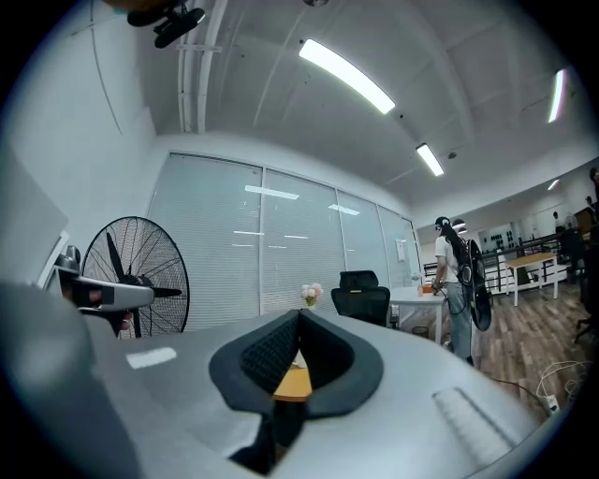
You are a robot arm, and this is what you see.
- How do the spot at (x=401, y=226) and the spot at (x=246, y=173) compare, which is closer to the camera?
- the spot at (x=246, y=173)
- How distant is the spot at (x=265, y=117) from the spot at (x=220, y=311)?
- 2.58m
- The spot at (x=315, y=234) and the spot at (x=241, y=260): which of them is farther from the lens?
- the spot at (x=315, y=234)
